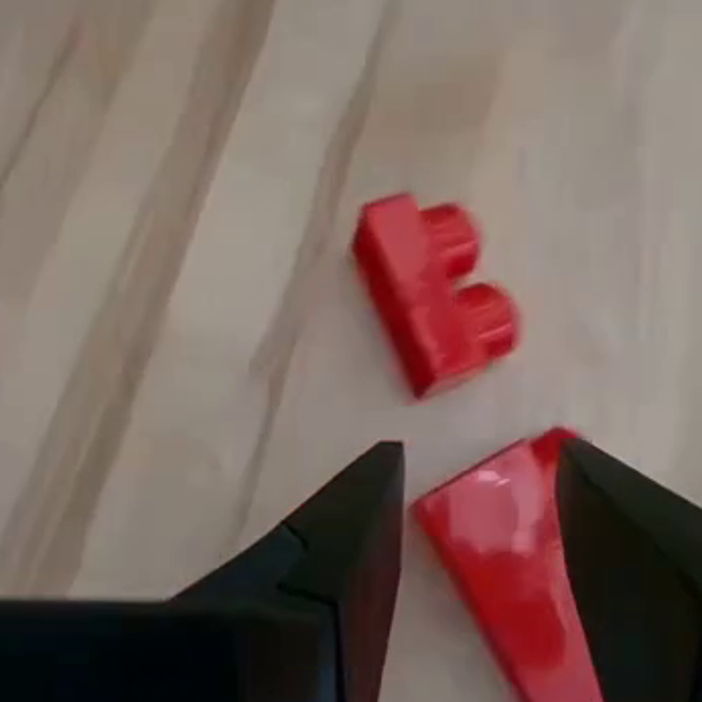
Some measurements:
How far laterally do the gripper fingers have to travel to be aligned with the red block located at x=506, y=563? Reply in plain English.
Relative to the jaws, the side-to-side position of the red block located at x=506, y=563 is 1.4cm to the right.
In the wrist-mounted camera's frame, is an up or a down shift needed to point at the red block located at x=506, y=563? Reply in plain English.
In this camera frame, the fingers aim at the red block located at x=506, y=563 once they move down.
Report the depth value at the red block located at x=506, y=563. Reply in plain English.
The picture puts the red block located at x=506, y=563 at a depth of 19.0cm.
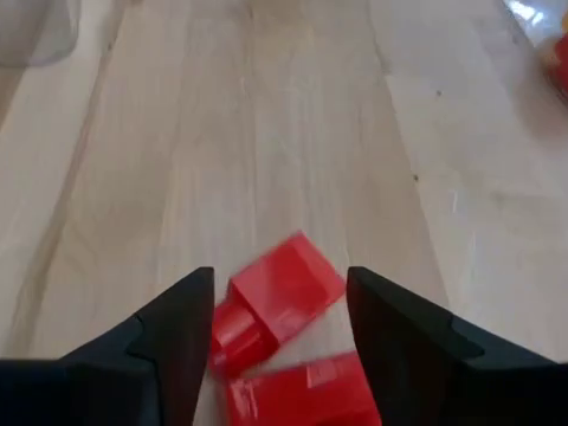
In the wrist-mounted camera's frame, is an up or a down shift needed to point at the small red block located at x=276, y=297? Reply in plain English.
In this camera frame, the fingers aim at the small red block located at x=276, y=297 once they move down.
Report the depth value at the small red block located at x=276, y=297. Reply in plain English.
The picture puts the small red block located at x=276, y=297 at a depth of 14.4cm.
